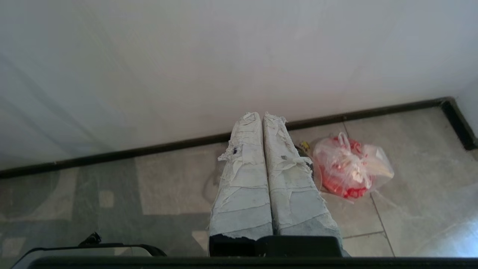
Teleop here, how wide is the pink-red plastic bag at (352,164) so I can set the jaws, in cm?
19.1 cm.
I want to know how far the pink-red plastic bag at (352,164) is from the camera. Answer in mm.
669 mm.
